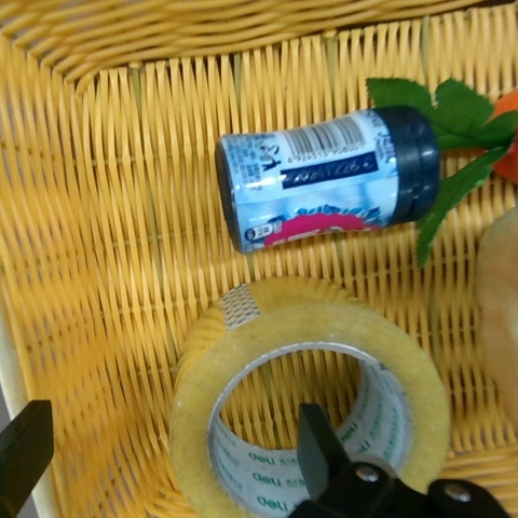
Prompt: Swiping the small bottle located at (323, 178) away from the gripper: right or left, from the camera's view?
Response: right

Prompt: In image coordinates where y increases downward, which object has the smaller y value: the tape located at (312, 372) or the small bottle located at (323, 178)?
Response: the small bottle

